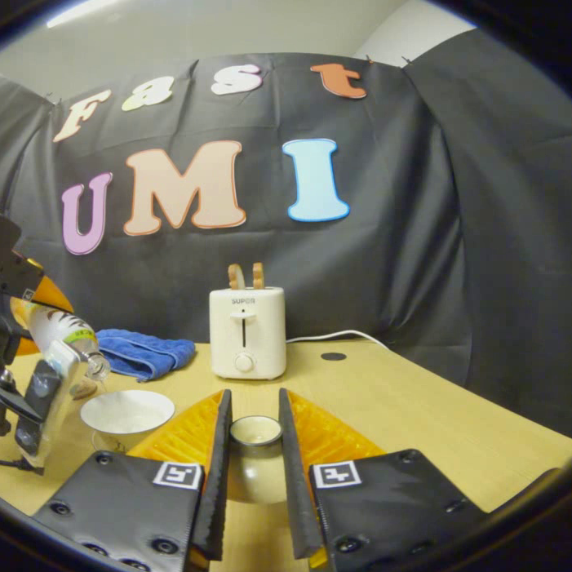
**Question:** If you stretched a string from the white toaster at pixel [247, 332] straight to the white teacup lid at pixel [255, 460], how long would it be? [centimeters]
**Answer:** 35.2 centimeters

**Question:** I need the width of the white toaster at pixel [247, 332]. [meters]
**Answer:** 0.136 meters

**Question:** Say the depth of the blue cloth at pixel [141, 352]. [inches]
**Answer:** 18.6 inches

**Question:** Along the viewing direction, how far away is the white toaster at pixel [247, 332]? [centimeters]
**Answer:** 44.6 centimeters

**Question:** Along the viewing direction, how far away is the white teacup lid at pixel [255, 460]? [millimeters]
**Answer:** 94 millimeters

